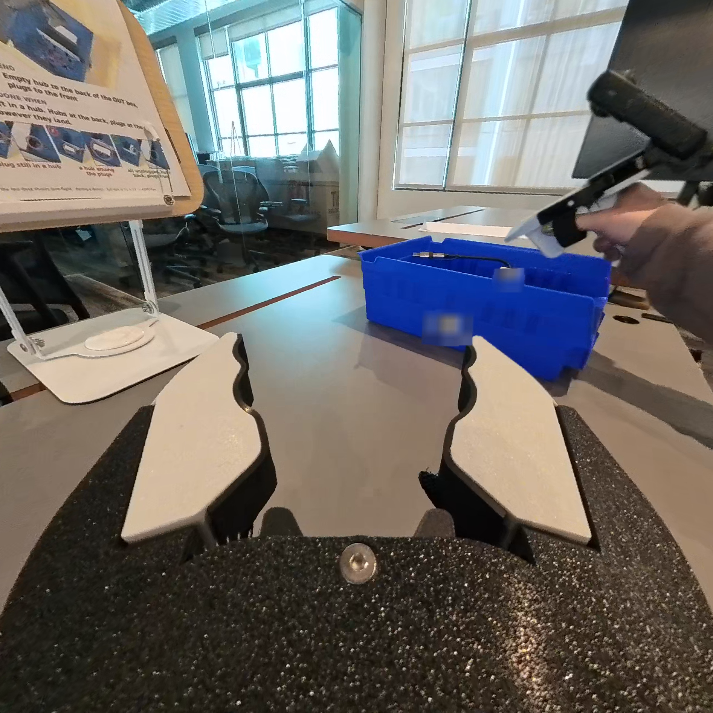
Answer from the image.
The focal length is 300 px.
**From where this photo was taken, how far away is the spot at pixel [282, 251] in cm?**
366.3 cm

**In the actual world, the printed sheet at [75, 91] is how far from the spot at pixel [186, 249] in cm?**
297.1 cm

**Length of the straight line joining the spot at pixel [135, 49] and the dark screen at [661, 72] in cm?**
265.6 cm

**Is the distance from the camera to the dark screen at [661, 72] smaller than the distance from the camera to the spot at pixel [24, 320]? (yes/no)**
No

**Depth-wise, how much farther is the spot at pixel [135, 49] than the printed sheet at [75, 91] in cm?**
4.7 cm

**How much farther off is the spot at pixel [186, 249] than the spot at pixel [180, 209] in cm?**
246.4 cm

